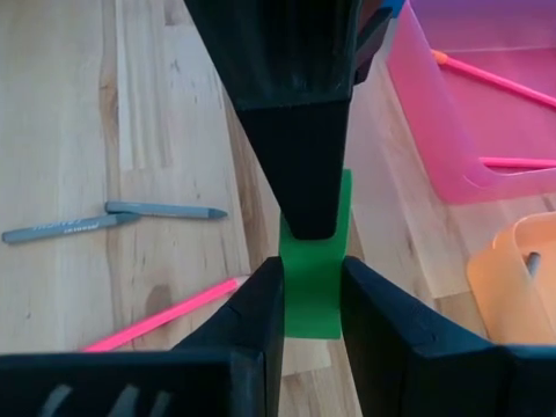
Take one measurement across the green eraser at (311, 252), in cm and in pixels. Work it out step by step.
Actual size: about 1.8 cm
Opposite edges: (279, 251), (346, 254)
Size in pixels = sqrt((346 - 279)^2 + (254 - 251)^2) = 67 px
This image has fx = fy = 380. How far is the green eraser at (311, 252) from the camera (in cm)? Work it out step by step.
Depth = focal length * actual size / size in pixels = 380 * 1.8 / 67 = 10.2 cm
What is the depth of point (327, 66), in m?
0.070
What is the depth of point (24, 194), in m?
0.272
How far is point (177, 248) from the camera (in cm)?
27.2
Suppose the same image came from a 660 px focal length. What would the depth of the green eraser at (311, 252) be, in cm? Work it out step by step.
Depth = focal length * actual size / size in pixels = 660 * 1.8 / 67 = 17.7 cm
